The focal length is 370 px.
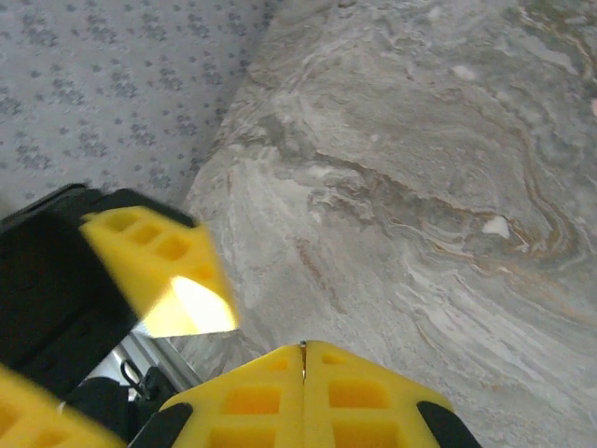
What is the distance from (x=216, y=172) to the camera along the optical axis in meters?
0.634

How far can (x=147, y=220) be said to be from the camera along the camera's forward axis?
132 millimetres

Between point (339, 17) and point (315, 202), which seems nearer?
point (315, 202)

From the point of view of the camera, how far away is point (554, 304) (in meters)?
0.263

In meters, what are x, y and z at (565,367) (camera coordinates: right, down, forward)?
(0.182, 0.098, 0.247)

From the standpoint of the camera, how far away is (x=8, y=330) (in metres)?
0.126

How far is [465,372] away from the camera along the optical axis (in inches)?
11.20

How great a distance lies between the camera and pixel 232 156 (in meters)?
0.619

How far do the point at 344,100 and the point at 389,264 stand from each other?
24.4cm

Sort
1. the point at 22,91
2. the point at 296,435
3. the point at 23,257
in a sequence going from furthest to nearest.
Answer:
the point at 22,91
the point at 23,257
the point at 296,435

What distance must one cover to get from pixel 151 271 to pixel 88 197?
0.047 m

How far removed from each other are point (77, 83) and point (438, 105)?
55.1cm

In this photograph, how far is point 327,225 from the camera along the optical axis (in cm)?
43.0

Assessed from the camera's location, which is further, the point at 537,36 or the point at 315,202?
the point at 315,202

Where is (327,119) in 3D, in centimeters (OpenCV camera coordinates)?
(3.8, -14.2, 49.4)

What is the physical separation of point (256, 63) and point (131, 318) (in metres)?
0.630

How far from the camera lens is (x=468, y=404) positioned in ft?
0.904

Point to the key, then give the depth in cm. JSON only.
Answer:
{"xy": [301, 347], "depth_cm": 8.8}
